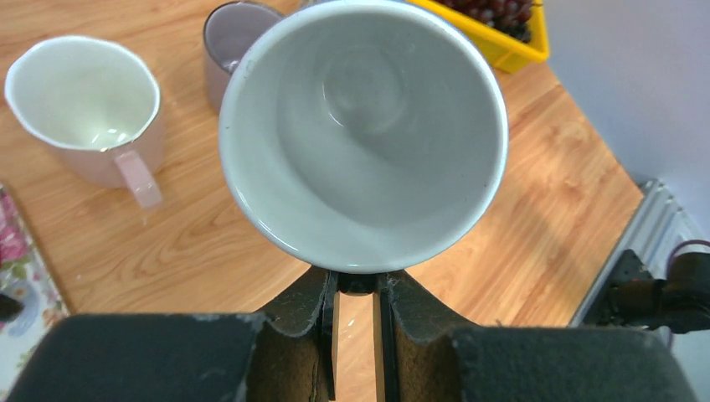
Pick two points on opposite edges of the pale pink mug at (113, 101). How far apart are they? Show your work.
Physical span ≈ 8.5 cm
Edge pixels: (62, 161), (146, 65)
Span in the image = √((146 - 62)² + (161 - 65)²) = 128 px
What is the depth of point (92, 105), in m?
0.275
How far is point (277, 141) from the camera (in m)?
0.107
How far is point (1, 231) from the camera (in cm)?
27.9
